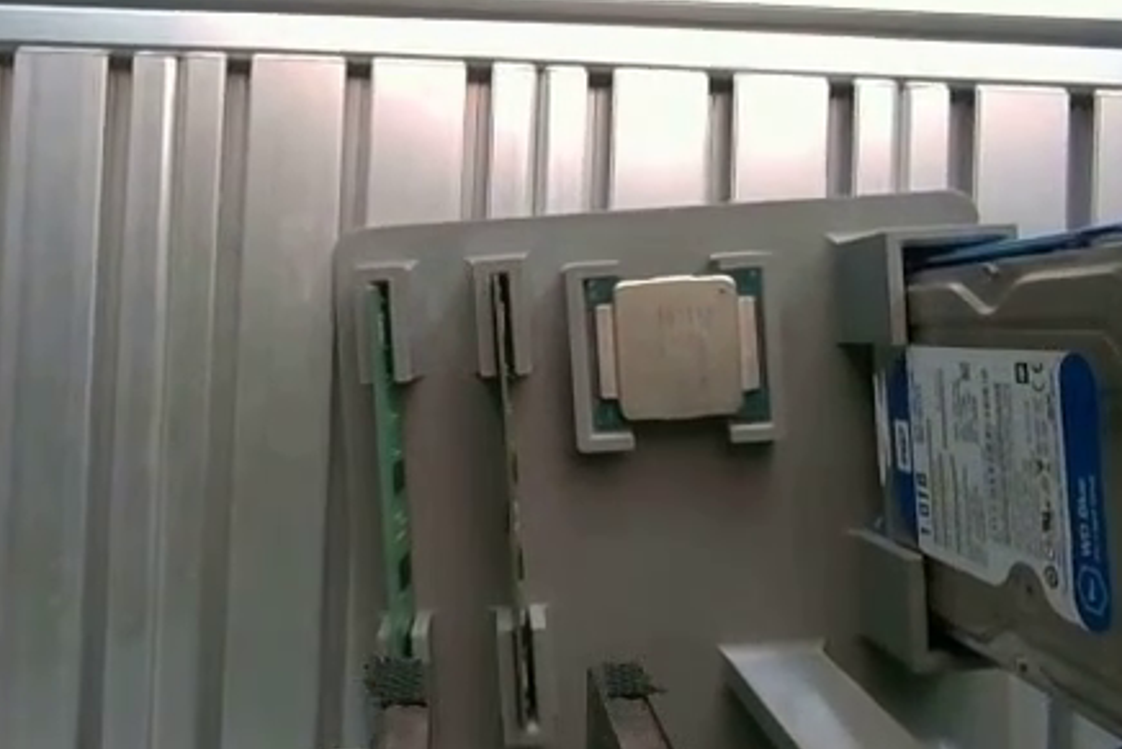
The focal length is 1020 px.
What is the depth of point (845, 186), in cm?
33.7
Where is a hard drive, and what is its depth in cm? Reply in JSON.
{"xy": [1089, 495], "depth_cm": 21.0}
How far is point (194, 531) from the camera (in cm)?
33.2
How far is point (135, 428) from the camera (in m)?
0.334
